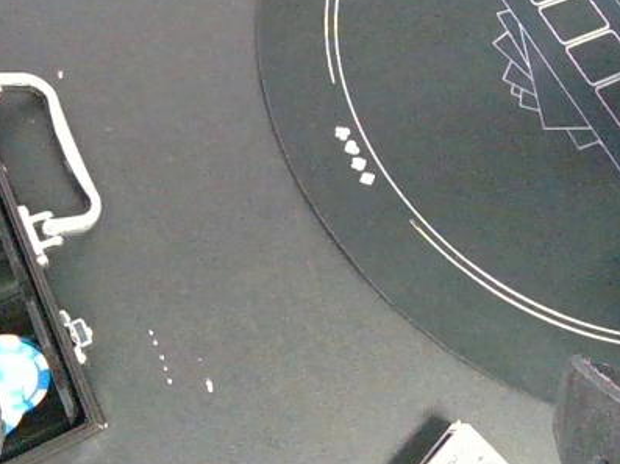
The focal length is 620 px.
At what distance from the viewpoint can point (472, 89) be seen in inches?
15.91

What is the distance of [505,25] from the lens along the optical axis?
0.42 meters

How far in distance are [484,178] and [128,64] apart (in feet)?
0.76

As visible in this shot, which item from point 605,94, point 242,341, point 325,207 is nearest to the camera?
point 242,341

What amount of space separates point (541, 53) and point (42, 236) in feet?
1.12

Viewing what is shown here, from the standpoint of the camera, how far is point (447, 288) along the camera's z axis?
1.177ft

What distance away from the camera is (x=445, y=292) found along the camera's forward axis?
35.8cm

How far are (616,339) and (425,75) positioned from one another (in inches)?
7.69

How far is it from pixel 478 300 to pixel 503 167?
0.291 ft

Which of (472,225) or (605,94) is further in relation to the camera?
(605,94)

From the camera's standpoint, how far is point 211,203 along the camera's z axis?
0.35m

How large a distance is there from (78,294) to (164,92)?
0.427 feet

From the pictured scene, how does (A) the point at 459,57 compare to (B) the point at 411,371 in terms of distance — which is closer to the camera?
(B) the point at 411,371

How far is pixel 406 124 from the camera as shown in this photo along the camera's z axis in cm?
38.7

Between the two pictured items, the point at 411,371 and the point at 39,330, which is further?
the point at 411,371

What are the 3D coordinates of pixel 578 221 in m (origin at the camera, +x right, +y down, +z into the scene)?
(0.165, -0.007, 0.388)

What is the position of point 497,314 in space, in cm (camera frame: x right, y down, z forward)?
(10.6, 4.6, 35.9)

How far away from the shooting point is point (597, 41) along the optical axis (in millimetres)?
436

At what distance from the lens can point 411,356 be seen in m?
0.34

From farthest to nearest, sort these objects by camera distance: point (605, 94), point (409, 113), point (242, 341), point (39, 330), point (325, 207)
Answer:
point (605, 94), point (409, 113), point (325, 207), point (242, 341), point (39, 330)

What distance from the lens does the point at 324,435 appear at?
32.3 cm

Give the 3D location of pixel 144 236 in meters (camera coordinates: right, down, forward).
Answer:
(-0.092, 0.002, 0.337)

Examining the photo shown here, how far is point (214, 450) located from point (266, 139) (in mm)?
175
